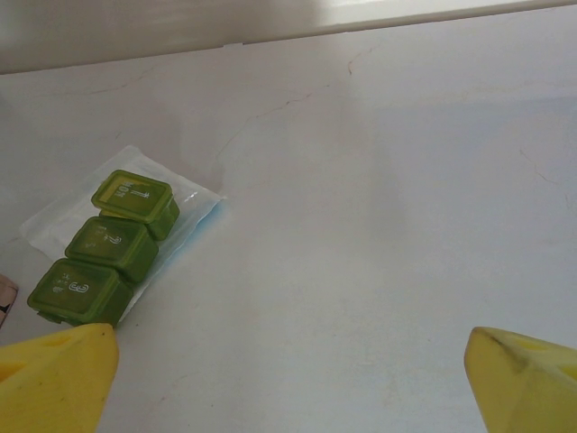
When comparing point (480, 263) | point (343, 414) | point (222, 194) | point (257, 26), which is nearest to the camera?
point (343, 414)

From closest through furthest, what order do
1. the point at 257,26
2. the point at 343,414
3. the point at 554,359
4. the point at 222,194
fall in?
1. the point at 554,359
2. the point at 343,414
3. the point at 222,194
4. the point at 257,26

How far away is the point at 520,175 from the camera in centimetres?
21.2

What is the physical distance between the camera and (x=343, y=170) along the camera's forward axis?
0.239 m

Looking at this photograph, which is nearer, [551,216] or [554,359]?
[554,359]

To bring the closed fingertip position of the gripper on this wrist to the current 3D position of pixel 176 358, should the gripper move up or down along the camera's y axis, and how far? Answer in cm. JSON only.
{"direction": "down", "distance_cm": 3.7}

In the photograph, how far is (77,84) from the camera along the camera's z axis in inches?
15.29

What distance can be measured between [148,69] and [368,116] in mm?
257

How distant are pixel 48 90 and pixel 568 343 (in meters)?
0.494

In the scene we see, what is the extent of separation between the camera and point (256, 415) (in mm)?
153

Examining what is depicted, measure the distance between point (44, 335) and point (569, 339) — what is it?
261 millimetres

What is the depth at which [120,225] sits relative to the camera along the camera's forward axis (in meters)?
0.196

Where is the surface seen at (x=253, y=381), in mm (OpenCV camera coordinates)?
(-15, 76, 162)

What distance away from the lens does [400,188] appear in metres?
0.221

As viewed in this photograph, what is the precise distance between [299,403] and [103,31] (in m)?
0.442

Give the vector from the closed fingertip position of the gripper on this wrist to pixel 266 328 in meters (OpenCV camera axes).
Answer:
(-0.012, 0.023, 0.083)

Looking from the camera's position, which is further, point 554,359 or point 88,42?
point 88,42

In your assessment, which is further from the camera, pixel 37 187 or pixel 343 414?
pixel 37 187

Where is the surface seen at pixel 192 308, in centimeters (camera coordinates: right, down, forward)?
(-5.1, 5.0, 19.1)

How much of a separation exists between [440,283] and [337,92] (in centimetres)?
18.6

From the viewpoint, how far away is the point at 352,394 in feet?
0.499

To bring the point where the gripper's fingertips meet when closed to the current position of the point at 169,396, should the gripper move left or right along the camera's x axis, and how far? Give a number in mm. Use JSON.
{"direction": "left", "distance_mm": 56}

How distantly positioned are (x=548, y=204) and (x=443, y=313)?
9.4 centimetres

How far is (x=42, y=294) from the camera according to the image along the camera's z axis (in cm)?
17.6

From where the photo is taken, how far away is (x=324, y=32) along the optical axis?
1.257ft

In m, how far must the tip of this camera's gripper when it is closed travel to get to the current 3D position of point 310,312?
0.087

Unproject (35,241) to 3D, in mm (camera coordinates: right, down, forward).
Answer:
(-172, 17, 241)
